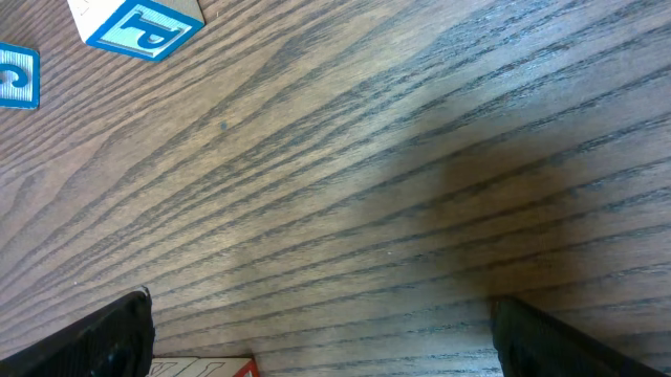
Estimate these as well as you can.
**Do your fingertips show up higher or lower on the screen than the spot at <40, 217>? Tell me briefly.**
The fingertips are lower in the image.

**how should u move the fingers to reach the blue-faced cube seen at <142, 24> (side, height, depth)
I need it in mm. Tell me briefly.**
Go 65 mm left, 74 mm up and 55 mm forward.

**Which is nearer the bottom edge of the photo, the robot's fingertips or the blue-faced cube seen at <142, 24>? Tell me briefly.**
The robot's fingertips are nearer the bottom of the photo than the blue-faced cube seen at <142, 24>.

